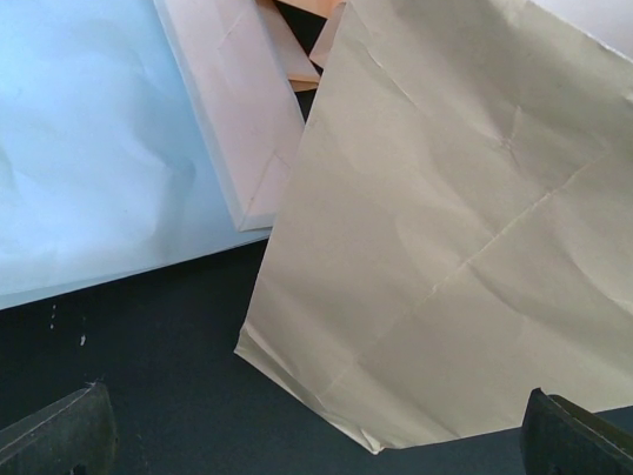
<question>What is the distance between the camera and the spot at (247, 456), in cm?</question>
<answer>26.5 centimetres from the camera.</answer>
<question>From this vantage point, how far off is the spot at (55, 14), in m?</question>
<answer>I'd say 0.316 metres.</answer>
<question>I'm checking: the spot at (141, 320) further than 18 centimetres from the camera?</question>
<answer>Yes.</answer>
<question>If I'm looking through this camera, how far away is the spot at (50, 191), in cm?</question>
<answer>About 27.1 centimetres from the camera.</answer>
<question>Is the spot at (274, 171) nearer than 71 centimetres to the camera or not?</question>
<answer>Yes.</answer>
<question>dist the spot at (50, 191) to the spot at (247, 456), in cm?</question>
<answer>I get 19.5 centimetres.</answer>
